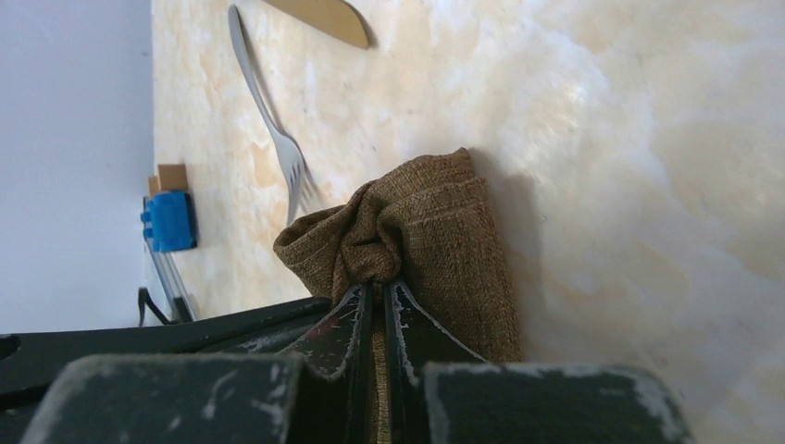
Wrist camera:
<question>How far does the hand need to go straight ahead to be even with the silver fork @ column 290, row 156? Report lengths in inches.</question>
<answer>About 3.5 in.</answer>
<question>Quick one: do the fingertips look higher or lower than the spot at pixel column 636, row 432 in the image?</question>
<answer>Higher.</answer>
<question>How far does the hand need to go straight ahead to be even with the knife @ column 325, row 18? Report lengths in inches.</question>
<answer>About 3.9 in.</answer>
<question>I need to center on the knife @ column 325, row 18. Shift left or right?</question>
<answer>Left.</answer>
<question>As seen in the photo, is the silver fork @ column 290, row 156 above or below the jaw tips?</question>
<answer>Above.</answer>
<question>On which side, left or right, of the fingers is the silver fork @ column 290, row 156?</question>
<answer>Left.</answer>
